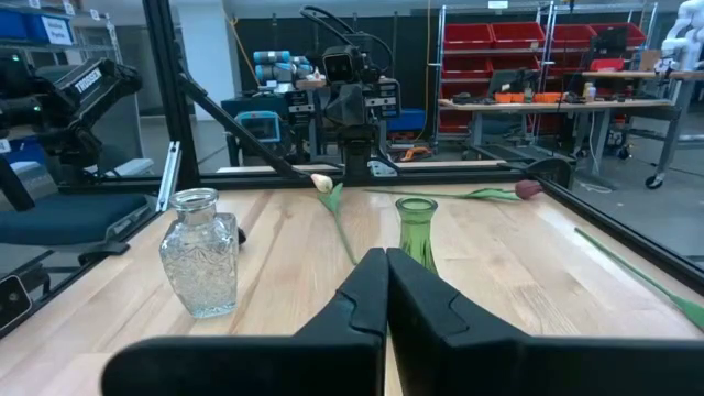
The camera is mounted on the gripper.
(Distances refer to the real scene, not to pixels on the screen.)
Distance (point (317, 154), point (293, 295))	2.5 meters.
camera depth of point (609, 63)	3.6 meters.
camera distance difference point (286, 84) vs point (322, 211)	2.1 meters.
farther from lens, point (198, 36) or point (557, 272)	Point (198, 36).
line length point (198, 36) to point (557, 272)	5.0 meters.
